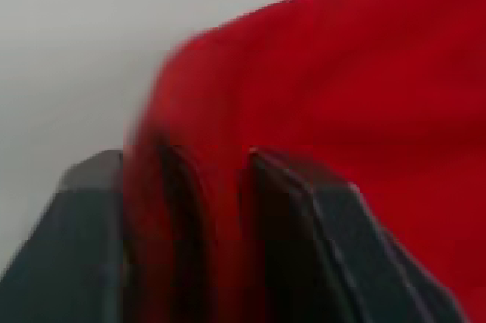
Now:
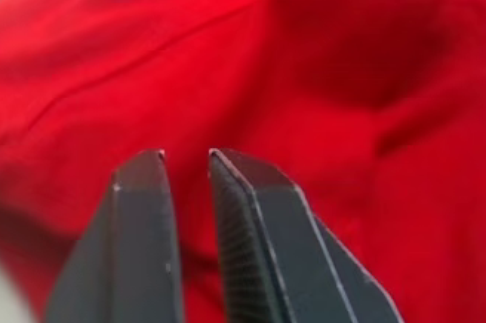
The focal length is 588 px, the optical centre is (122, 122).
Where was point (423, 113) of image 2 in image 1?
out of view
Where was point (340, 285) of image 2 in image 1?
on the gripper
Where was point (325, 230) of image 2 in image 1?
on the gripper
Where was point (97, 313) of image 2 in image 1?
on the gripper
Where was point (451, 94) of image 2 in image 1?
out of view
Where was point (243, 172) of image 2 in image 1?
on the gripper
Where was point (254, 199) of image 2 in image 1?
on the gripper
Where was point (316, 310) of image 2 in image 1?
on the gripper
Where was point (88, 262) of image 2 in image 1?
on the gripper
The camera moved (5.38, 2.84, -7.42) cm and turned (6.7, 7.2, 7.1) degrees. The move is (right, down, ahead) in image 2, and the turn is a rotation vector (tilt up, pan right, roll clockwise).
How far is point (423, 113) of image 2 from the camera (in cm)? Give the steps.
In image 1: out of view, so can't triangulate
Estimated depth ≈ 14.6 cm
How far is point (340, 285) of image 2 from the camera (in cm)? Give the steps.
In image 1: it moves with the camera, so can't triangulate
Estimated depth ≈ 6.4 cm
